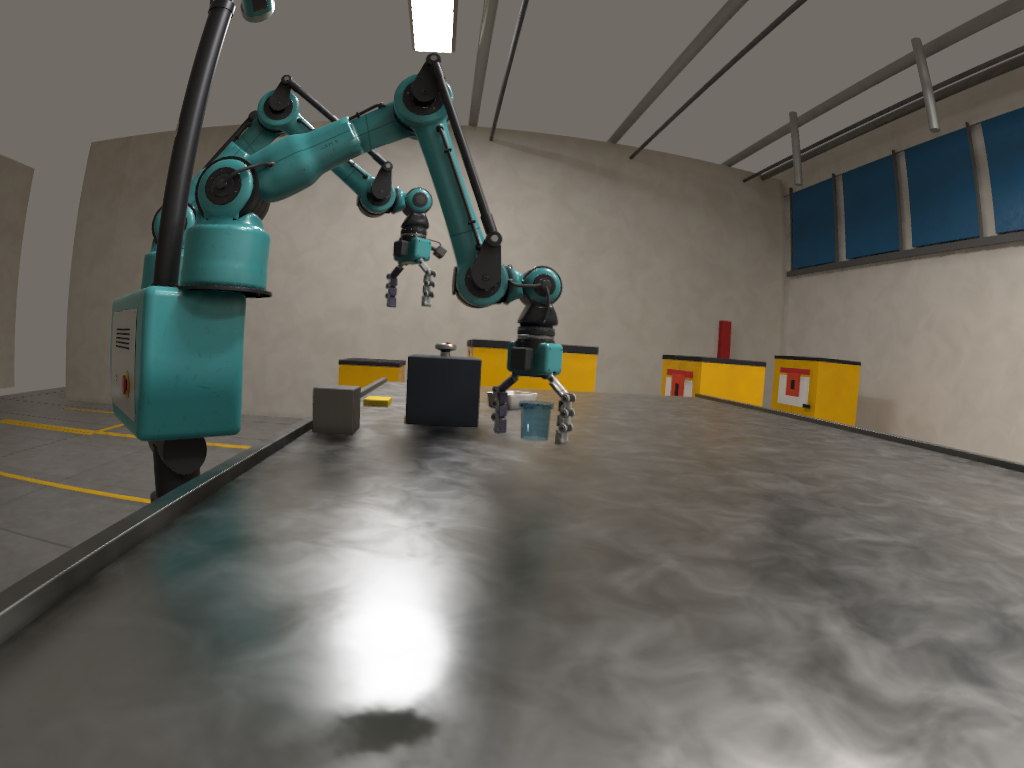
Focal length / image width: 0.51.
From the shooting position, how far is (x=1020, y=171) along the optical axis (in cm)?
273.4

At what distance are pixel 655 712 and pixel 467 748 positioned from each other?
85mm

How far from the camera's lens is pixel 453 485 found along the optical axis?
0.56m

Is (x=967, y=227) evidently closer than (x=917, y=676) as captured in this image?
No

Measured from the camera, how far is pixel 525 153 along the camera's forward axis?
626.2 cm

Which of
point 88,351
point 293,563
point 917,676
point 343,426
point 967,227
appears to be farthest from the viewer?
point 88,351

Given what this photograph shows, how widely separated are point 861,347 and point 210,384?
6523 mm

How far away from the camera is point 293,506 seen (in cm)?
44.0

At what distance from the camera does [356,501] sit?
1.565ft

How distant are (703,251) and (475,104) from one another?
359.8 cm

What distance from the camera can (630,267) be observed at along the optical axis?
6546mm

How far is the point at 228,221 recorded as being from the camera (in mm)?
699

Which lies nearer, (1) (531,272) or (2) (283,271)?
(1) (531,272)

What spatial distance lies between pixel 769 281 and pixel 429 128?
23.888 ft

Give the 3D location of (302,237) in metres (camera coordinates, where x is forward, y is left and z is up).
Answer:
(5.994, 2.641, 1.847)

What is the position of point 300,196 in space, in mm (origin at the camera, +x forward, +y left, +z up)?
(5945, 2700, 2394)

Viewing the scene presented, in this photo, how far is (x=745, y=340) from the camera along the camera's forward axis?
6.84 meters

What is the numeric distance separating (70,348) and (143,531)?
815.7 centimetres

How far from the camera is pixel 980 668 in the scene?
173 millimetres

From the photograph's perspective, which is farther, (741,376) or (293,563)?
(741,376)

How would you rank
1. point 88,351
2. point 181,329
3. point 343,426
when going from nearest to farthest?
point 181,329, point 343,426, point 88,351

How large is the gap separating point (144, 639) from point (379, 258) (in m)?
6.35

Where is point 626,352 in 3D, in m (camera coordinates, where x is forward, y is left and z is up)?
(6.623, -1.490, 0.410)
